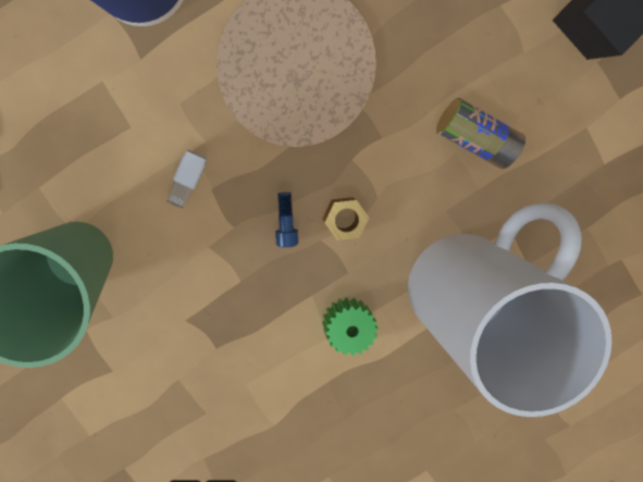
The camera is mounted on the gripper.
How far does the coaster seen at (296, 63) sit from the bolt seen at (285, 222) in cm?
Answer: 10.2 centimeters
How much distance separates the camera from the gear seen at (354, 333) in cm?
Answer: 40.7 centimeters
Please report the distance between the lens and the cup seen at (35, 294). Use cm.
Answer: 34.7 centimeters
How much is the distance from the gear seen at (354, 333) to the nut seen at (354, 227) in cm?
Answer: 7.4 centimeters
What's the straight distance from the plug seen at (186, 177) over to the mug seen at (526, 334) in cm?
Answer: 24.2 centimeters
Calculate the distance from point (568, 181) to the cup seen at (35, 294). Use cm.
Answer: 36.2 centimeters
